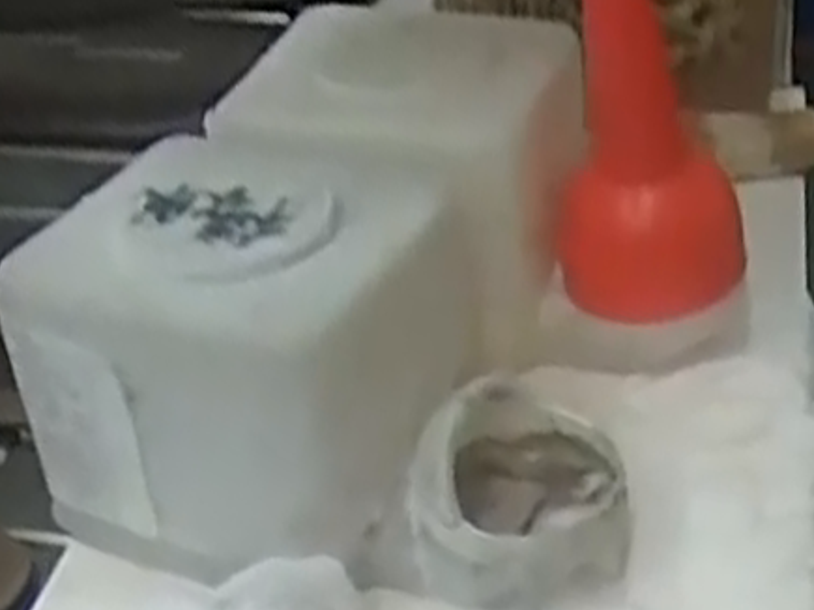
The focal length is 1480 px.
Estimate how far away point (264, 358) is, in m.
0.444
